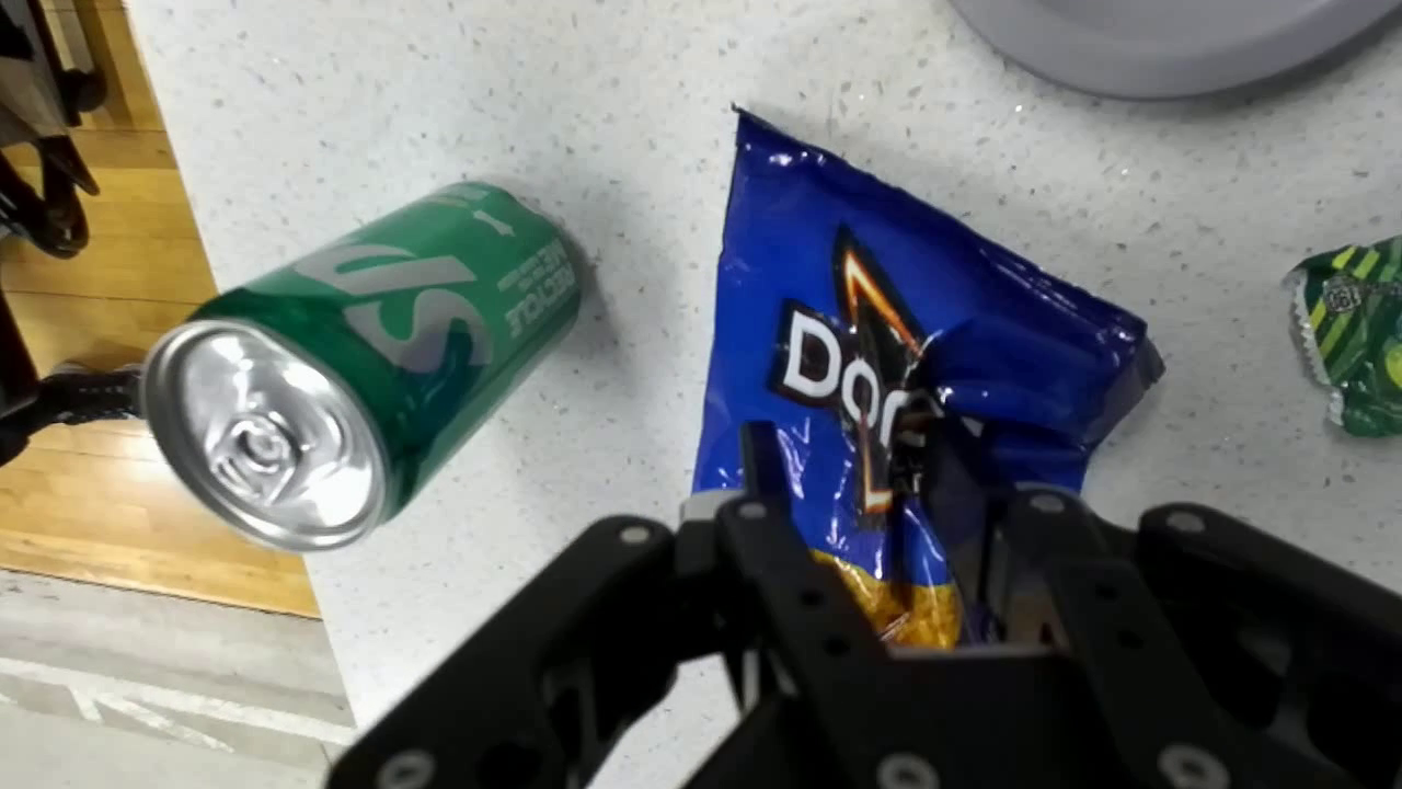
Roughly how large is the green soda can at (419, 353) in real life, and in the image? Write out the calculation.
True span ≈ 10.6 cm
Endpoints: (177, 470), (575, 279)
Apparent span = √((575 - 177)² + (470 - 279)²) = 441 px
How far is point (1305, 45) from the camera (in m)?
0.16
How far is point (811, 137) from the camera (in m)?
0.21
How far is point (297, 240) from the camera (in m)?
0.26
